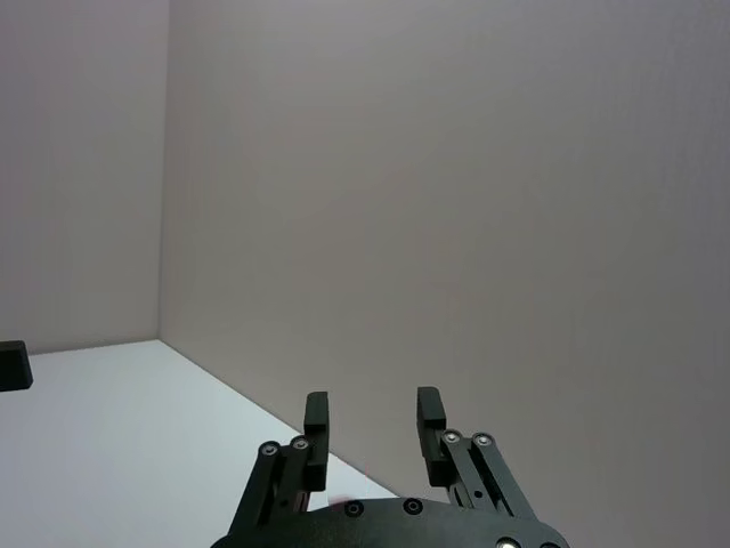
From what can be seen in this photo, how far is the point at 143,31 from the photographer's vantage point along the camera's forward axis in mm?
719

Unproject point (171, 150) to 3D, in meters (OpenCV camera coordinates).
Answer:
(-0.328, -0.214, 0.767)

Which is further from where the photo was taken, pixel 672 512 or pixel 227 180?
pixel 227 180

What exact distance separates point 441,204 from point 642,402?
0.213 meters

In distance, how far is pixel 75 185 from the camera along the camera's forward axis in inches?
27.52

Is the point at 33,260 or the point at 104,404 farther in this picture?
the point at 33,260

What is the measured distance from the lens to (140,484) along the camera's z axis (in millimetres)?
422

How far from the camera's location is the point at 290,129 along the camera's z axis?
53.9 cm

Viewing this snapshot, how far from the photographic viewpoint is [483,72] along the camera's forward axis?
363 mm

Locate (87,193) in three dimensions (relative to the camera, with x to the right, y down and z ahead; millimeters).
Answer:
(-441, -130, 713)

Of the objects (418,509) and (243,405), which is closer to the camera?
(418,509)

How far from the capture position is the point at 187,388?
63.8 centimetres

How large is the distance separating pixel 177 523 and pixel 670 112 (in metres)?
0.478

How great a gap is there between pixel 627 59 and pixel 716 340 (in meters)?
0.185

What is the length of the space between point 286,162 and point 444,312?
0.279m

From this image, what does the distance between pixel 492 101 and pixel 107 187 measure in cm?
64.1

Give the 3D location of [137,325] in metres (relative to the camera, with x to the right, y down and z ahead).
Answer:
(-0.411, 0.094, 0.815)

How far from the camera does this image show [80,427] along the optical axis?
1.676 feet

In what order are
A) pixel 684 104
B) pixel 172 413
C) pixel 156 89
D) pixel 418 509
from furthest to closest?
pixel 156 89
pixel 172 413
pixel 684 104
pixel 418 509

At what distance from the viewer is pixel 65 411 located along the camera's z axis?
1.779ft

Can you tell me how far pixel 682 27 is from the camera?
26.9cm

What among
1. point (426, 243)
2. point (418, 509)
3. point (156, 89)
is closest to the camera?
point (418, 509)

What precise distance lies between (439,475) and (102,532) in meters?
0.355
